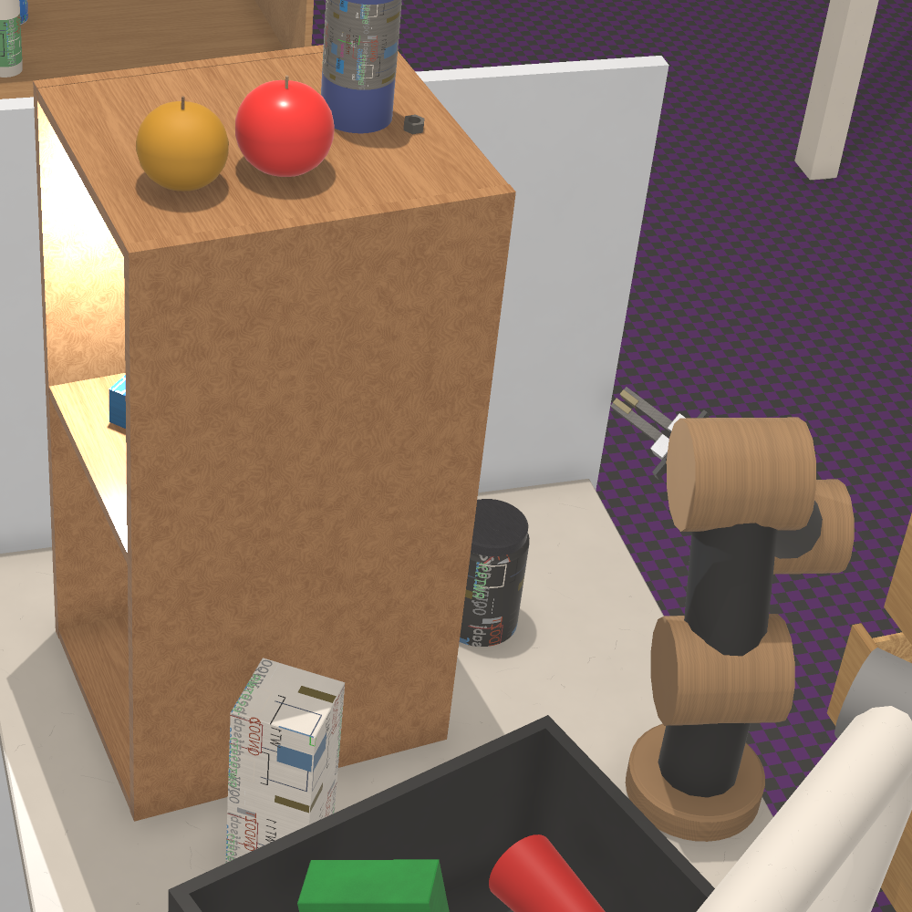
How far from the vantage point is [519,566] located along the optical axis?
2078mm

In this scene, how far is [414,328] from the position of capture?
1685 millimetres

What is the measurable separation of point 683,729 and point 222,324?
2.011 ft

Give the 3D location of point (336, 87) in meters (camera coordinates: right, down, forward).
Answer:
(-0.097, -0.297, 1.670)

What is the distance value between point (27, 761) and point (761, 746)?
130.2cm

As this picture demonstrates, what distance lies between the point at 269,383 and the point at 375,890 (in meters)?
0.412

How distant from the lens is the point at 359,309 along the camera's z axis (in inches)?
64.89

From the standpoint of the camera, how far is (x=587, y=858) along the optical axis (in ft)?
5.989

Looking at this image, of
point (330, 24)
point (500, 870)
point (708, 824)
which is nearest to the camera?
point (330, 24)

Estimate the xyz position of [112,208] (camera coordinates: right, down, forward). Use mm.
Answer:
(-260, -188, 1570)

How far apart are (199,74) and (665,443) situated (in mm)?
741

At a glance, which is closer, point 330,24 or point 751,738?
point 330,24

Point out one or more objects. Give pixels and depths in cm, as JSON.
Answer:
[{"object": "nut", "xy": [413, 124], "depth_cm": 169.3}]

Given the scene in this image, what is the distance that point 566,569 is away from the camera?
2.241 m

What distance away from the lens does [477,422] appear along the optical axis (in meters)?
1.780

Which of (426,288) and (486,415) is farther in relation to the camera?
(486,415)

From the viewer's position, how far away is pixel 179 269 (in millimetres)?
1552

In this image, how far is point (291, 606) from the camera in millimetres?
1823
